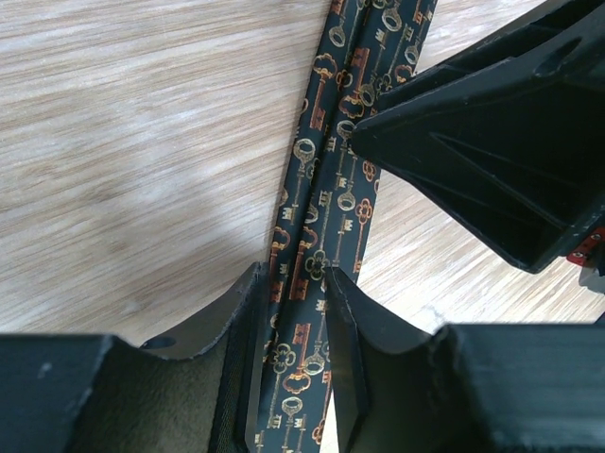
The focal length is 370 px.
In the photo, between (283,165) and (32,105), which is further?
(283,165)

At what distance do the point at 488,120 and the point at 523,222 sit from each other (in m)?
0.038

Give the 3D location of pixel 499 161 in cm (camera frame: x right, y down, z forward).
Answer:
(6.0, -2.0, 11.2)

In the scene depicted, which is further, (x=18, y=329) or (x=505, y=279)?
(x=505, y=279)

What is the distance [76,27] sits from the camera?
4.47 inches

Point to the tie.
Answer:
(340, 170)

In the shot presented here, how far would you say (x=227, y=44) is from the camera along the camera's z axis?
13.7 cm

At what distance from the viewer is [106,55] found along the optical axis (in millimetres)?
118

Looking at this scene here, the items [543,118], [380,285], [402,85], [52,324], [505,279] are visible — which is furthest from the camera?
[505,279]

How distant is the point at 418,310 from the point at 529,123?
128 mm

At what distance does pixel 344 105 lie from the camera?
15.4cm

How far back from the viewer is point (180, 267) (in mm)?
137

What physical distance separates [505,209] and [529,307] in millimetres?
178

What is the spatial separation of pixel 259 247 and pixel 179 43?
0.264 feet

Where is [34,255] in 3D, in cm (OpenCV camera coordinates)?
(-8.3, 0.8, 11.4)

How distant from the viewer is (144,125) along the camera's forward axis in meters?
0.126

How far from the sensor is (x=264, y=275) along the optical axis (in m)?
0.139

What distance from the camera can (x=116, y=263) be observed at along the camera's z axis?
0.126 meters
